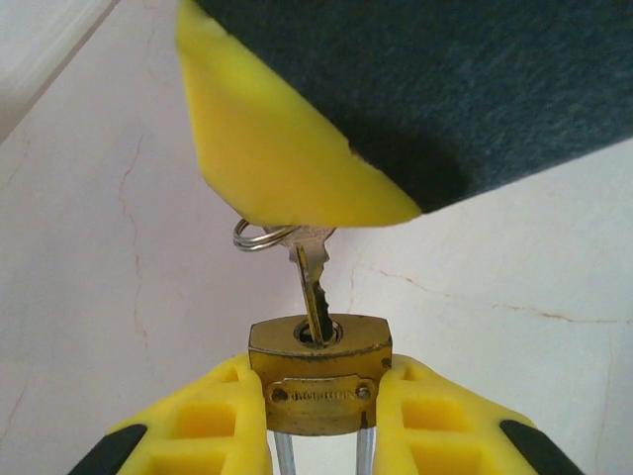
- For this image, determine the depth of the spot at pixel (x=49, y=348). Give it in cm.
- Maybe 30.1 cm.
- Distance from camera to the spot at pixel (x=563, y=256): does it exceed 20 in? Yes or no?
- no
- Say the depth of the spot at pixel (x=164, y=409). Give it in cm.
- 6.8 cm from the camera.
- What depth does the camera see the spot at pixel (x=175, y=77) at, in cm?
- The spot at pixel (x=175, y=77) sits about 39.8 cm away.
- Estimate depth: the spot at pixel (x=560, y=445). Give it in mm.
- Estimated at 175 mm.
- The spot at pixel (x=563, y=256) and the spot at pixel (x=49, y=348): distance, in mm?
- That's roughly 362 mm.
